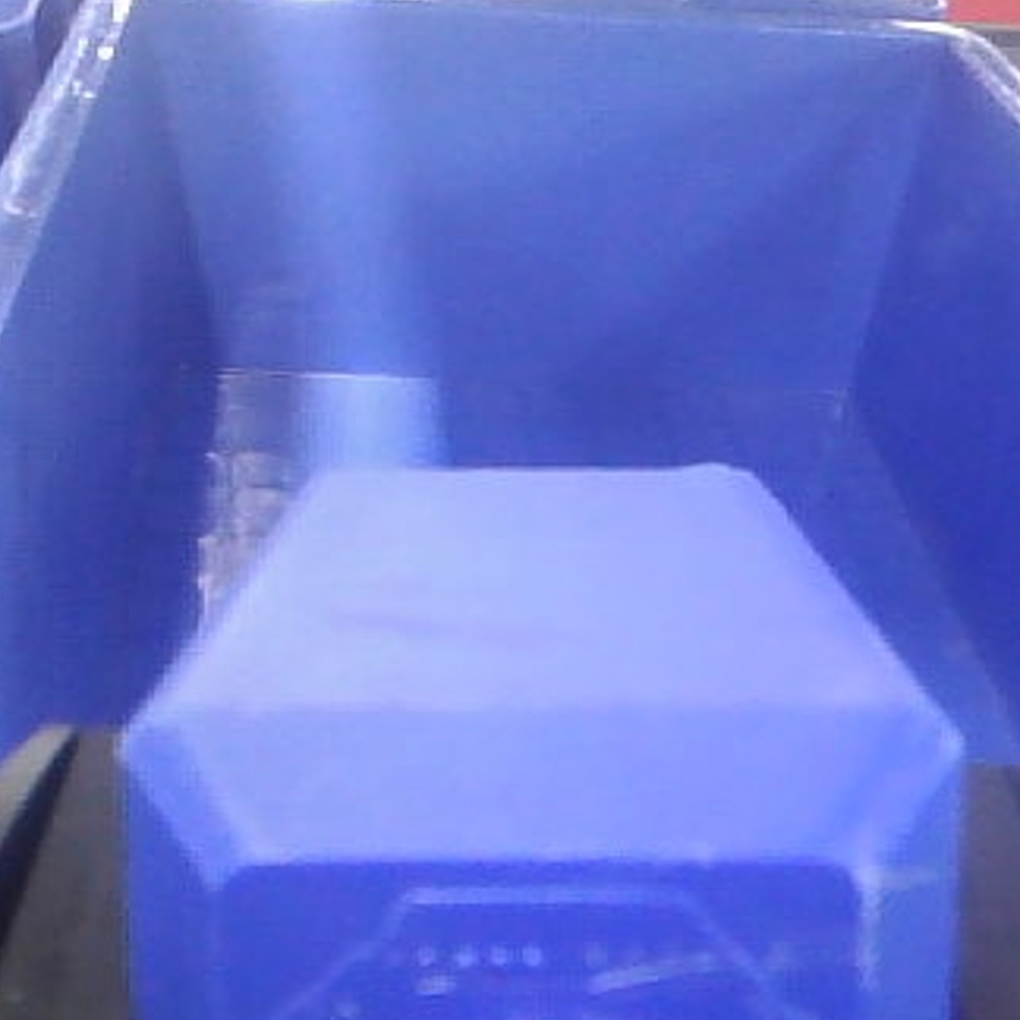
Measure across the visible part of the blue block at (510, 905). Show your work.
Actual size ≈ 4.1 cm
Endpoints: (133, 905), (949, 905)
Apparent size = 949 - 133 = 816 px
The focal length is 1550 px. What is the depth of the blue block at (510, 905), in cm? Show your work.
Distance = focal length × actual size / apparent size = 1550 × 4.1 / 816 = 7.8 cm
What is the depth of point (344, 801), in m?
0.077
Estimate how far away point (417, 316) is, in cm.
67.3
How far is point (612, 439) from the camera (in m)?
0.666
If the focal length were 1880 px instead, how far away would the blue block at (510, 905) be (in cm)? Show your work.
Distance = focal length × actual size / apparent size = 1880 × 4.1 / 816 = 9.4 cm
